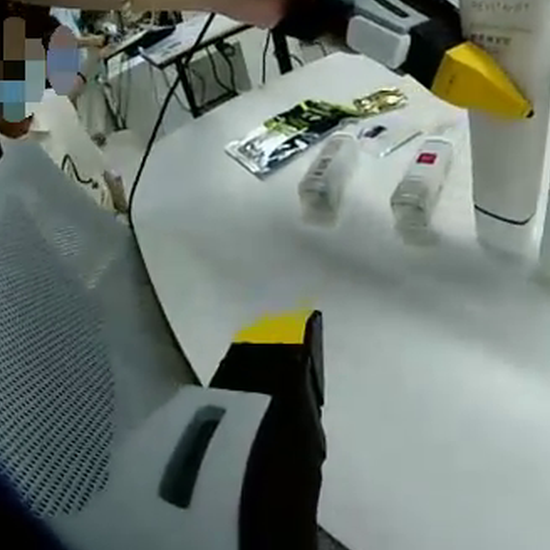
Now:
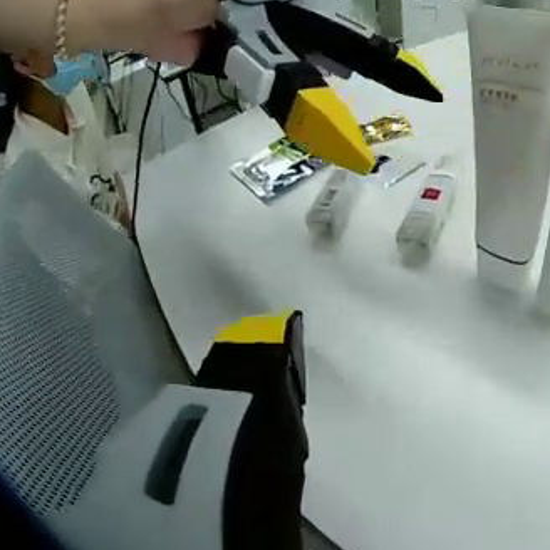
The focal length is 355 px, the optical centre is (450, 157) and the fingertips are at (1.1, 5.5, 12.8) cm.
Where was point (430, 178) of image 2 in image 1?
[425, 144]
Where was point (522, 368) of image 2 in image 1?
[525, 338]
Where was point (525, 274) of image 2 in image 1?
[526, 234]
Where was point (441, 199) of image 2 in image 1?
[437, 163]
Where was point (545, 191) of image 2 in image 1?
[543, 145]
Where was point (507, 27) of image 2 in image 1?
out of view
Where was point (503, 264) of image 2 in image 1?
[503, 224]
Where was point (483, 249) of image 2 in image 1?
[482, 209]
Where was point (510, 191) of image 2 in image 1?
[507, 144]
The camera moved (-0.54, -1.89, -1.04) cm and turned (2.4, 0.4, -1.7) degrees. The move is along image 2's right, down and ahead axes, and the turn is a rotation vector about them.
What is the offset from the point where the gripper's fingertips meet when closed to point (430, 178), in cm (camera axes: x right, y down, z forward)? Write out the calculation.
Match in image 1: (425, 144)
Lens distortion: small
Corrected for the turn = (425, 144) rotated by (-2.4, -0.4, 1.7) degrees = (423, 158)
Parallax in y = 158 − 178 = -20 px
Pixels from centre = 158 − 157 = 1 px
Depth = (focal length × move down − pixels from centre × move ahead) / parallax = (355 × (-1.89) − 1 × (-1.04)) / (-20) = (-670.95 − (-1.04)) / (-20) = -669.91 / (-20) = 33.5 cm
Right of the camera = (x − centre x) × depth / focal length = (430 − 450) × 33.5 / 355 = -1.9 cm
Down from the camera = (y − centre y) × depth / focal length = (178 − 157) × 33.5 / 355 = 2.0 cm
Offset = (right, down, depth) − fingertips = (-1.9, 2.0, 33.5) − (1.1, 5.5, 12.8) = (-3.0, -3.5, 20.7) cm
Between the fingers? no
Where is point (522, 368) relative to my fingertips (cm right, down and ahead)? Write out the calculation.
Match in image 1: (525, 338)
Lens distortion: too large to triangulate
Estimated depth ≈ 19.1 cm
Right of the camera ≈ 4.5 cm
Down from the camera ≈ 13.2 cm
Offset = (right, down, depth) − fingertips = (4.5, 13.2, 19.1) − (1.1, 5.5, 12.8) = (3.4, 7.7, 6.3) cm
Between the fingers? no
